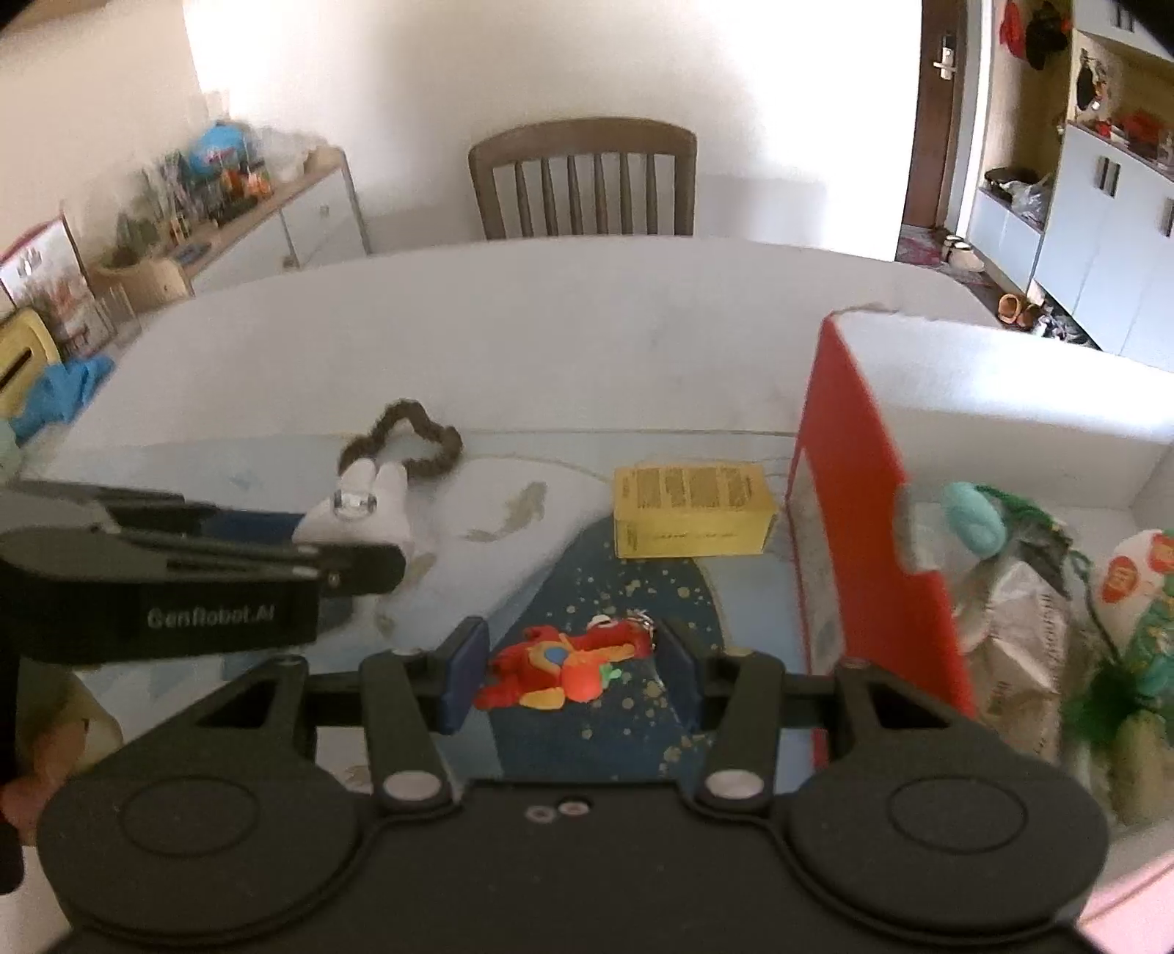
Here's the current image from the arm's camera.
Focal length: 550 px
1. In comparison with the box at (719, 508), is the brown scrunchie positioned left or right in the photo?
left
2. Quick check: is the box at (719, 508) too wide for fingers that open to 8cm?
no
